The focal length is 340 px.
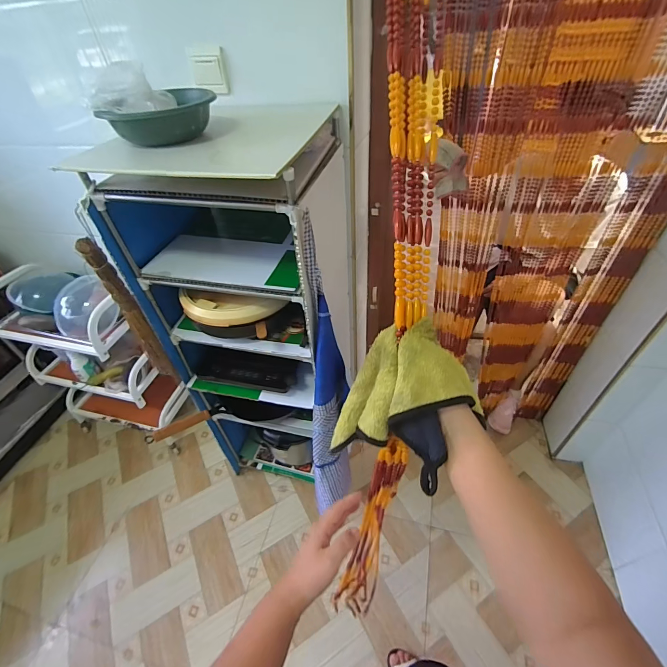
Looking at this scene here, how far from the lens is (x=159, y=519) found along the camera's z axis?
1.452 metres

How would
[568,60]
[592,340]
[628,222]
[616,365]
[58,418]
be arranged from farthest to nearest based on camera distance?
[58,418], [592,340], [616,365], [628,222], [568,60]

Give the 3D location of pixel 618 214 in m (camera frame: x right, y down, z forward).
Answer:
(0.804, -0.338, 0.973)

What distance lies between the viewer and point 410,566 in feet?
4.187

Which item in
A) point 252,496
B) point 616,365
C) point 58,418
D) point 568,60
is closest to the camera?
point 568,60

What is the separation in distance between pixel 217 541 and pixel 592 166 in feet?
5.839

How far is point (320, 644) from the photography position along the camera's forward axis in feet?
3.677

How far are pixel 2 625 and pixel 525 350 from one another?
2.225 meters

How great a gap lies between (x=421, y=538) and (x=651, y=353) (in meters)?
1.021

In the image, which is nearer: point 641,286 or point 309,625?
point 641,286

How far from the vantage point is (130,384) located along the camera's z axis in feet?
4.370

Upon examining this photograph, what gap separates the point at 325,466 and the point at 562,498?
113.7 cm

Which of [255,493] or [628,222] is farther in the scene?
[255,493]

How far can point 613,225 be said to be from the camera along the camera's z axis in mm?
998

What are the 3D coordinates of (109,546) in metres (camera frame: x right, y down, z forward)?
(-0.917, 0.871, 1.397)

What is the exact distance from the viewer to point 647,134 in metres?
0.826

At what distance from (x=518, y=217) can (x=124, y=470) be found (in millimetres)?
1930

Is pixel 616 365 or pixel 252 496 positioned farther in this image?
pixel 252 496

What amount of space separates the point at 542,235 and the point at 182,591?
175.2 cm

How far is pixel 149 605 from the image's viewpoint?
1264mm

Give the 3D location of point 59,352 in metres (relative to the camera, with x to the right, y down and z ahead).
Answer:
(-1.122, 0.076, 1.379)

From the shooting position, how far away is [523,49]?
0.763 metres

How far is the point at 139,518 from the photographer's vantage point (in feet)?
4.765
